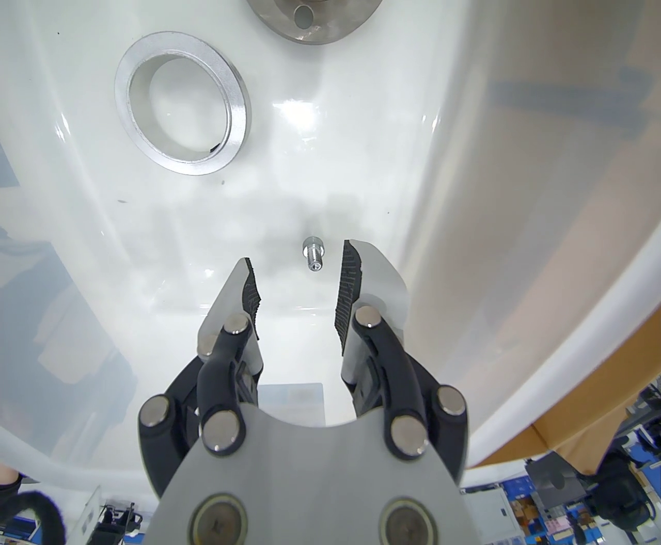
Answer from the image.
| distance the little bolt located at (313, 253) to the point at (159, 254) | 3.6 inches. |
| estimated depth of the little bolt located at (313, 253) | 5.4 inches. |
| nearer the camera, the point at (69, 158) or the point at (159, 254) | The point at (69, 158). |
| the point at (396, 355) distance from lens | 2.9 inches. |
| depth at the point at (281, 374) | 9.2 inches. |
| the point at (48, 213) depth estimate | 5.0 inches. |
